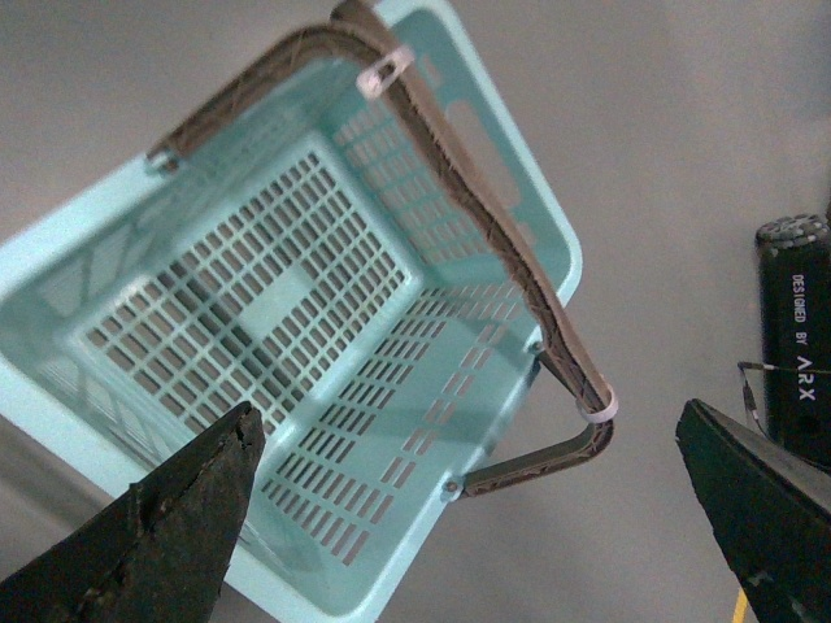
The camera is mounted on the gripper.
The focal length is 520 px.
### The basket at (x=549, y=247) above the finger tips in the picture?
Yes.

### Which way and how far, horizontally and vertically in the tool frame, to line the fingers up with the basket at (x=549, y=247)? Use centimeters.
You'd move 11.6 cm to the right and 11.8 cm down.

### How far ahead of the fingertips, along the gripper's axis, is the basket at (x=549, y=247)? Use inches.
Approximately 14.8 in.

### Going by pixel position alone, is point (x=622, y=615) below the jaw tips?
Yes.

